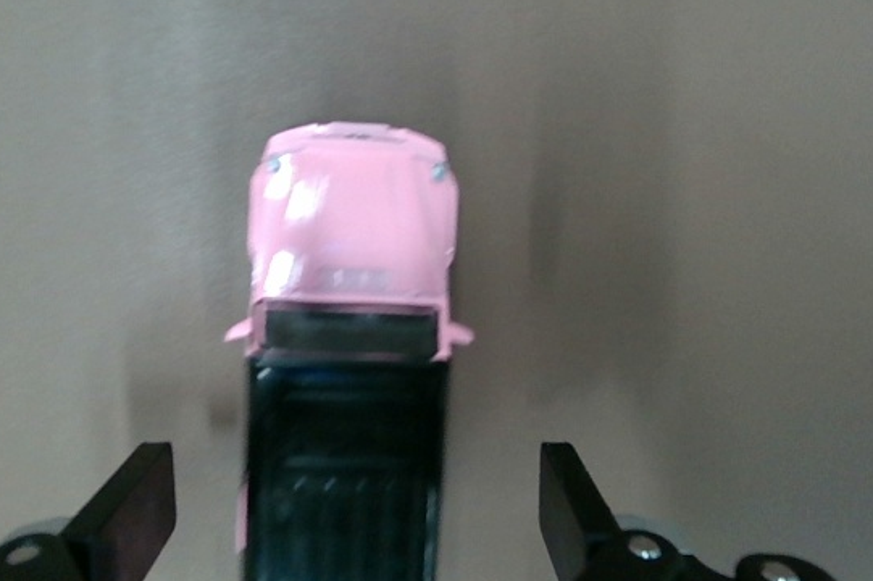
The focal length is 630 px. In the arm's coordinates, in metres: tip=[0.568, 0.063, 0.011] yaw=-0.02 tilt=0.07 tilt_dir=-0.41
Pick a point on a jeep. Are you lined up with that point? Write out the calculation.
Jeep: at (354, 244)
Going straight down, the gripper lands at: (357, 456)
Gap right in the picture ≈ 0.001 m
Gap up in the picture ≈ 0.058 m
Picture right, in the arm's axes = (cos(yaw), sin(yaw)) = (cos(-0.02), sin(-0.02)) = (1.000, -0.020)
Picture up, in the arm's axes = (-sin(yaw), cos(yaw)) = (0.020, 1.000)
Move = gap right * picture right + gap up * picture up = 0.001 * (1.000, -0.020) + 0.058 * (0.020, 1.000) = (0.002, 0.058) m
New position = tip + move = (0.568, 0.063) + (0.002, 0.058) = (0.570, 0.121) m
Distance to move = sqrt(0.002^2 + 0.058^2) = 0.058 m
Lined up (within 0.02 m)? 0.058 >= 0.02, so no
